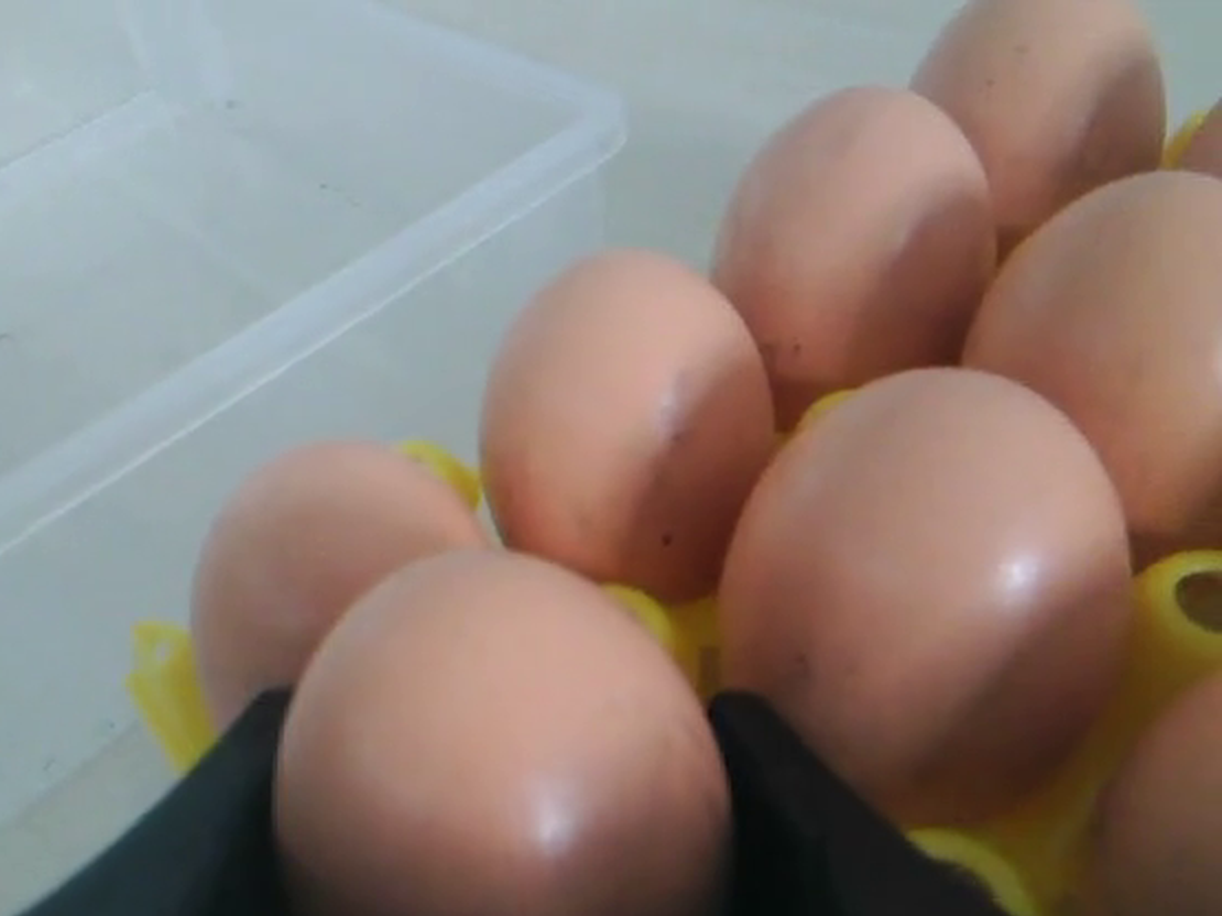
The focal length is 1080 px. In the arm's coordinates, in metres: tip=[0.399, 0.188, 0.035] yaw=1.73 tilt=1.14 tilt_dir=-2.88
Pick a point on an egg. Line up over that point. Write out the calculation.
Egg: at (500, 813)
Spot straight below the gripper: (507, 773)
Offset right in the image: about 0.005 m
Offset up in the image: about -0.020 m
Image right, in the arm's axes = (cos(yaw), sin(yaw)) = (cos(1.73), sin(1.73)) = (-0.159, 0.987)
Image up, in the arm's axes = (-sin(yaw), cos(yaw)) = (-0.987, -0.159)
Move = offset right * image right + offset up * image up = 0.005 * (-0.159, 0.987) + (-0.020) * (-0.987, -0.159) = (0.019, 0.008) m
Goal = tip + move = (0.399, 0.188) + (0.019, 0.008) = (0.418, 0.196) m
Distance to move = sqrt(0.019^2 + 0.008^2) = 0.021 m
Lined up to begin with (within 0.02 m)? 0.021 >= 0.02, so no
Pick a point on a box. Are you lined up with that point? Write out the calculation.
Box: at (144, 243)
Spot straight below the gripper: (507, 773)
Offset right in the image: about -0.117 m
Offset up in the image: about 0.208 m
Image right, in the arm's axes = (cos(yaw), sin(yaw)) = (cos(1.73), sin(1.73)) = (-0.159, 0.987)
Image up, in the arm's axes = (-sin(yaw), cos(yaw)) = (-0.987, -0.159)
Move = offset right * image right + offset up * image up = -0.117 * (-0.159, 0.987) + 0.208 * (-0.987, -0.159) = (-0.187, -0.149) m
Goal = tip + move = (0.399, 0.188) + (-0.187, -0.149) = (0.212, 0.039) m
Distance to move = sqrt((-0.187)^2 + (-0.149)^2) = 0.239 m
Lined up (within 0.02 m)? 0.239 >= 0.02, so no
